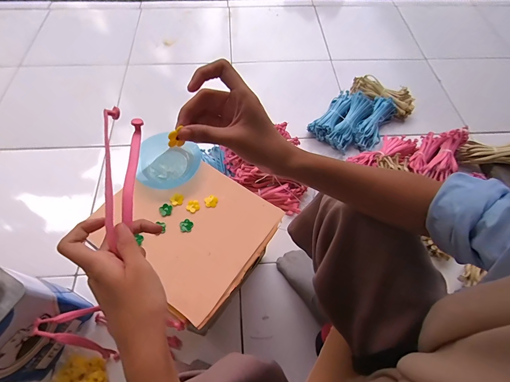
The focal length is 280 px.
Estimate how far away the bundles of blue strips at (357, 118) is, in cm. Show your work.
Opposite edges: (313, 121), (390, 120)
Physical size ~ 24.9 cm
Size in the image = sqrt((390 - 313)**2 + (121 - 120)**2) = 77 px
Distance from the camera = focal length * physical size / size in the image = 280 * 24.9 / 77 = 90.5 cm
